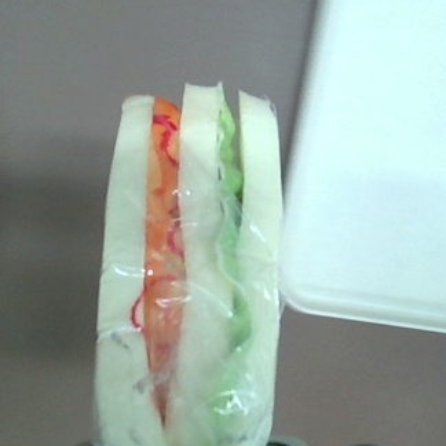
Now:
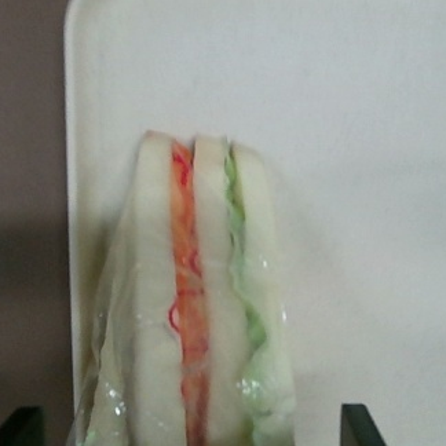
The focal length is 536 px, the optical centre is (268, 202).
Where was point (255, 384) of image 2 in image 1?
moved
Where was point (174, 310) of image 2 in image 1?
moved
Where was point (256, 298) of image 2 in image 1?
moved
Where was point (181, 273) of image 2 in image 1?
moved
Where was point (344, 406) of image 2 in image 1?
on the gripper
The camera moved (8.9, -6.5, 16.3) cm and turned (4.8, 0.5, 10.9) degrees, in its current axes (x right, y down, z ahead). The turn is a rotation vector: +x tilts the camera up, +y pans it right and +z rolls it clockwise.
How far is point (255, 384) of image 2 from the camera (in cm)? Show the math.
In image 1: it moved, so can't triangulate
Depth by eye: about 15.5 cm
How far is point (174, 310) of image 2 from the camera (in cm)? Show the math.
In image 1: it moved, so can't triangulate
Depth by eye: about 16.2 cm
